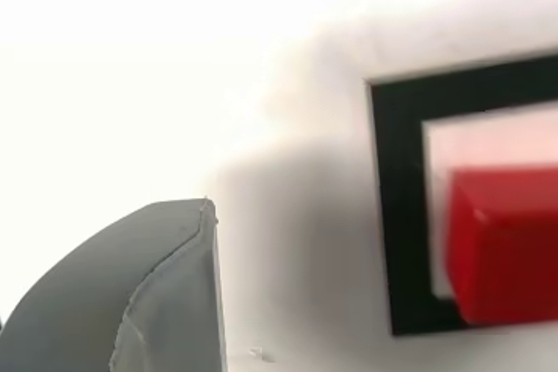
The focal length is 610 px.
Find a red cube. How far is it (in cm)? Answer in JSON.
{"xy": [533, 233], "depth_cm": 17.8}
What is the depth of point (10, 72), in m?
0.22
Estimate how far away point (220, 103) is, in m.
0.21
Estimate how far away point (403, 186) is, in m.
0.22
